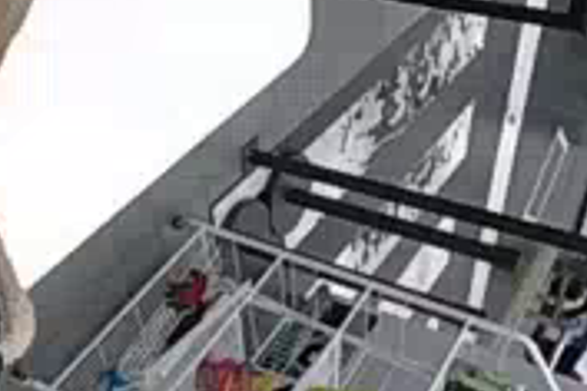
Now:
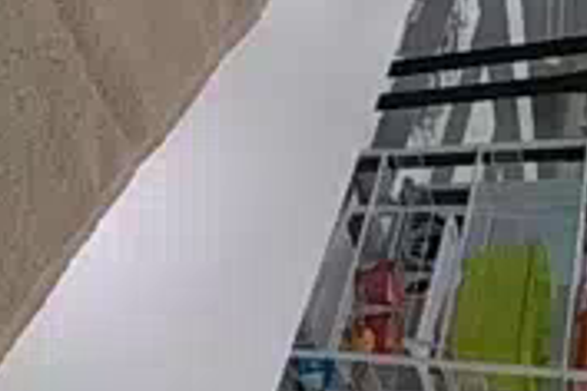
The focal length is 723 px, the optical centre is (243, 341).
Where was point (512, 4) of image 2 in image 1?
[502, 160]
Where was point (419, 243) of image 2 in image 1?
[306, 349]
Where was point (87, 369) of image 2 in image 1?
out of view
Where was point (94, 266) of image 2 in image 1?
out of view
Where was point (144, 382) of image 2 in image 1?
out of view
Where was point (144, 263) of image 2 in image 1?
out of view
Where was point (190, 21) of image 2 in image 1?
out of view
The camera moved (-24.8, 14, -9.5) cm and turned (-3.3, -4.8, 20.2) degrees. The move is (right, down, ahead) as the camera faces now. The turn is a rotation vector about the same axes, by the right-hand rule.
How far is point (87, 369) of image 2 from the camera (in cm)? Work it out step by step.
Match in image 1: out of view, so can't triangulate
Estimated depth: about 39.0 cm
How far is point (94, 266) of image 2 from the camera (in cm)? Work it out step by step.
Match in image 1: out of view, so can't triangulate
Estimated depth: about 39.1 cm
